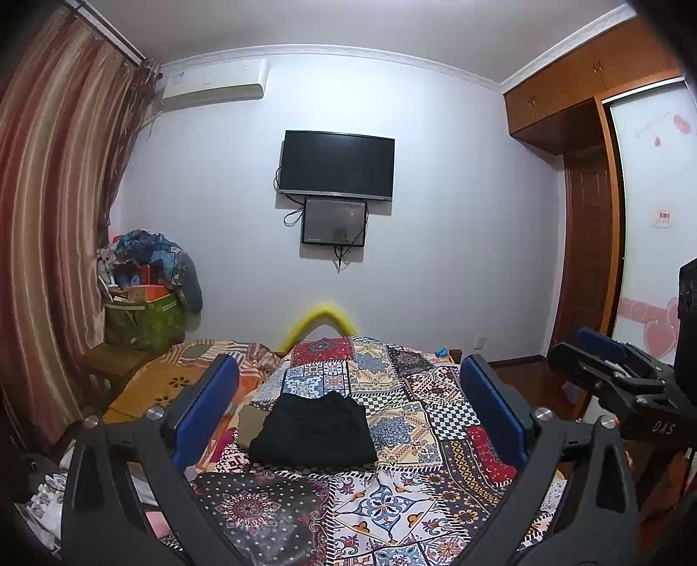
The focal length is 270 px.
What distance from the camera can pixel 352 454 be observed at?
0.457m

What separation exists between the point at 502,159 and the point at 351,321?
5.812 ft

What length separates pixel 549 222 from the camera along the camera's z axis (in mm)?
1897

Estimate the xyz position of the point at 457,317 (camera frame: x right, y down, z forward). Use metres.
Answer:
(0.811, 0.275, 1.907)

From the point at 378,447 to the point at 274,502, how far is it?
272mm

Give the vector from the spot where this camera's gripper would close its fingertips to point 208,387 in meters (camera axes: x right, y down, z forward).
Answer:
(-0.057, 0.008, -0.040)

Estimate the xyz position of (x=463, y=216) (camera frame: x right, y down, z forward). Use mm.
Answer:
(827, -476, 1790)

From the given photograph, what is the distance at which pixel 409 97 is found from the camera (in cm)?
161.2

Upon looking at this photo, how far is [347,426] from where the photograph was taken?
533 millimetres

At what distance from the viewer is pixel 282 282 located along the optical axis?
67.67 inches

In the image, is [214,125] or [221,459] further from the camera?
[214,125]

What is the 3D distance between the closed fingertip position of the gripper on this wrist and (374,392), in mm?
738

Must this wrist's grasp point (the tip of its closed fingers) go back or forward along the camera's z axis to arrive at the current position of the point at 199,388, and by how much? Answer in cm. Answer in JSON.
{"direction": "back", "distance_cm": 4.2}

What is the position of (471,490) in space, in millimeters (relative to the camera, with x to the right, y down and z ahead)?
(238, 408, 362)

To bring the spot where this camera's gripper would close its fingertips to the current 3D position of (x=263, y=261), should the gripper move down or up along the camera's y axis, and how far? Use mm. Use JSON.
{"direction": "up", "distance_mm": 165}

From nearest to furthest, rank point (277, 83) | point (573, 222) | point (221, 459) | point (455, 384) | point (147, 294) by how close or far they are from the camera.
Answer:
1. point (221, 459)
2. point (455, 384)
3. point (147, 294)
4. point (277, 83)
5. point (573, 222)

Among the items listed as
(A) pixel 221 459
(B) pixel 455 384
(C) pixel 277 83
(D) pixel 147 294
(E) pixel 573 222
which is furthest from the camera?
(E) pixel 573 222

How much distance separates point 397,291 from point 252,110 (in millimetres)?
1656

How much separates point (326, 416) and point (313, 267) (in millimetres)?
1242

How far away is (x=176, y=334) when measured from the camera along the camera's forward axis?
147.2cm

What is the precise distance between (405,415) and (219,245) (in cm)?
154.5

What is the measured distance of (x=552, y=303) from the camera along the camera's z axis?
1.994 meters

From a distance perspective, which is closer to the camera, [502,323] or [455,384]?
[455,384]

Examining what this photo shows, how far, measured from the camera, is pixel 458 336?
6.358 feet

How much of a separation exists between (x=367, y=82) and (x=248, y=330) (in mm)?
1980

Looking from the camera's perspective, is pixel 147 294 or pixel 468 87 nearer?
pixel 147 294

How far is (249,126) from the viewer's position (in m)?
1.531
